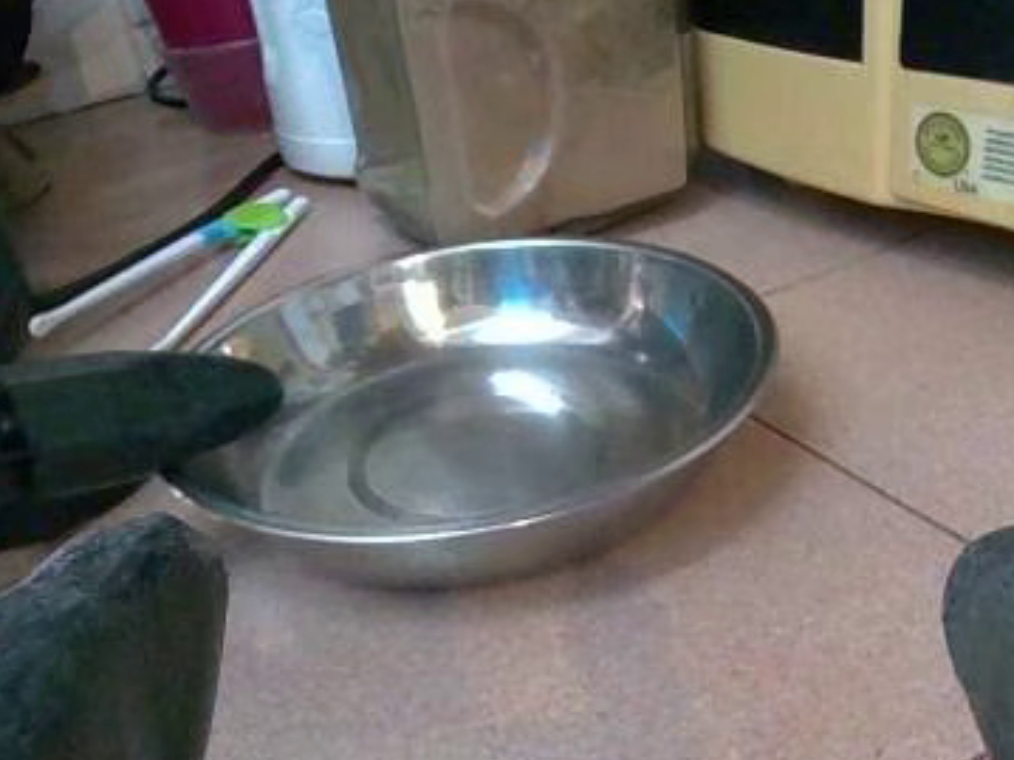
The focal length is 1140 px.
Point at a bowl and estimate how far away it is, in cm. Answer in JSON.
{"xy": [498, 405], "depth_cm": 33.3}
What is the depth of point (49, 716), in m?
0.067
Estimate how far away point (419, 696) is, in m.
0.242
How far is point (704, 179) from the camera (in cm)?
47.2
